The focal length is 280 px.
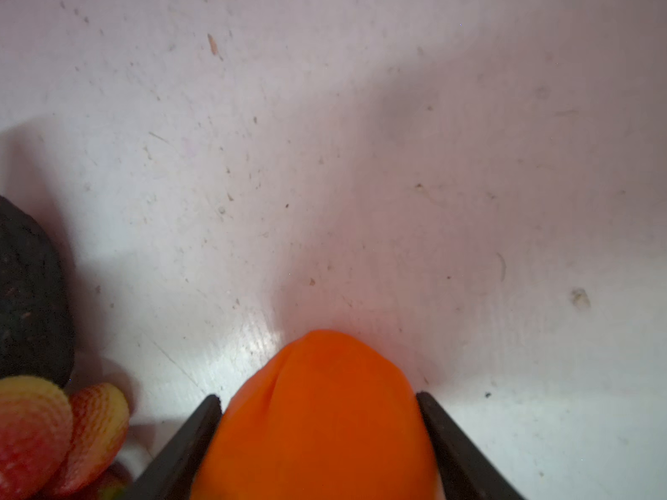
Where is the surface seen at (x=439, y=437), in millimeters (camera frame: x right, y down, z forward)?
(28, 47, 77)

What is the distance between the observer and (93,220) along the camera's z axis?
0.116 meters

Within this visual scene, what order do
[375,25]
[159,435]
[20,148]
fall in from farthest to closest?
[159,435] → [20,148] → [375,25]

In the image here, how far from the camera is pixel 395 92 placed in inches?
3.76

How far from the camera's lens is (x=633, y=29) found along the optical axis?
3.39 inches

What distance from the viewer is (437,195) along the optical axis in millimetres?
101

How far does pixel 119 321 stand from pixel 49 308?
0.026 meters

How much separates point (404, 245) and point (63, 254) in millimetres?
151

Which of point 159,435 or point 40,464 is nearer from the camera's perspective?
point 40,464

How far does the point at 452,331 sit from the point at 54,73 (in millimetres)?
182

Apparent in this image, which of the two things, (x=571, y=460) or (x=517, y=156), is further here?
(x=571, y=460)

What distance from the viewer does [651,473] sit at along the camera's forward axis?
11.4 centimetres

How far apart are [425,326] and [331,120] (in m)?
0.080

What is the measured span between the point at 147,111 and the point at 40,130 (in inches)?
2.04

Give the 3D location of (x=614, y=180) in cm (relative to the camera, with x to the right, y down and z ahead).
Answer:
(8.7, -2.0, 9.5)

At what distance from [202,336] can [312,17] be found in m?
0.124

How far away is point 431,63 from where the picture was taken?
0.093 metres

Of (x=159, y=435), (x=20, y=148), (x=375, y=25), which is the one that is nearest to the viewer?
(x=375, y=25)

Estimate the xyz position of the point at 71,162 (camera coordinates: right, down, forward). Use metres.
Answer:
(-0.110, -0.034, 0.111)

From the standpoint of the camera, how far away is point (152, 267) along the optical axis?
4.65 inches

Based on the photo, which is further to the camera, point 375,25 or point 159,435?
point 159,435

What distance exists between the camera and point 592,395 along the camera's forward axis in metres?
0.110

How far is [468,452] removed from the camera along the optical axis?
0.229 feet
